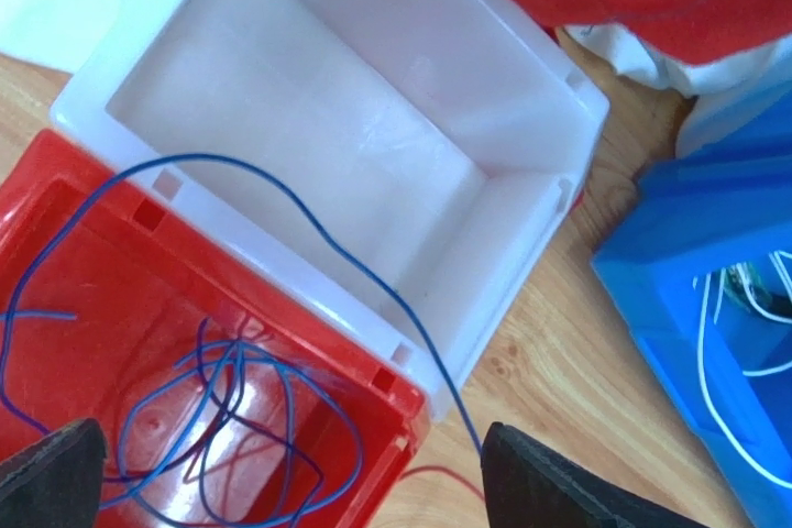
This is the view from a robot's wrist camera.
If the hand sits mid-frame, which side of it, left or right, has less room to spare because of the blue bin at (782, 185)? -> Right
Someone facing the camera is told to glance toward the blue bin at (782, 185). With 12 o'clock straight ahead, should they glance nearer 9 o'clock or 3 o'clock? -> 9 o'clock
